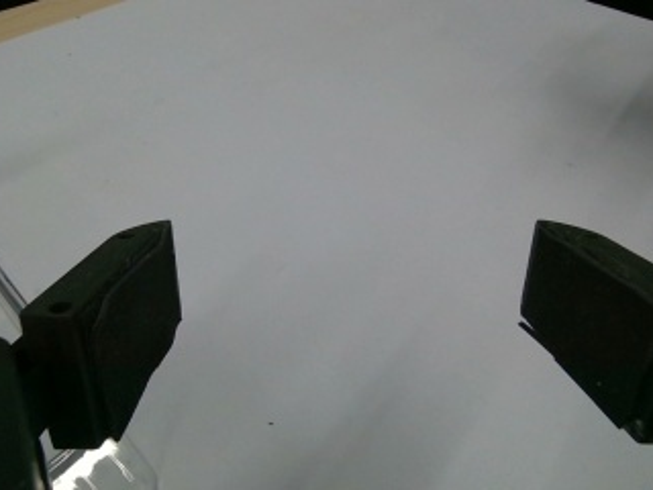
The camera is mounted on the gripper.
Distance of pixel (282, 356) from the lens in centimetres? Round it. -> about 19 centimetres
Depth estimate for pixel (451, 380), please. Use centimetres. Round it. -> about 19 centimetres
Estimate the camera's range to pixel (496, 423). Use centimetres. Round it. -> about 18 centimetres
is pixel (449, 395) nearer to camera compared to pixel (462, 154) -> yes
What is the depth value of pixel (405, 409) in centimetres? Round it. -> about 18 centimetres
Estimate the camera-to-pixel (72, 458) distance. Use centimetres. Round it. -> about 16 centimetres
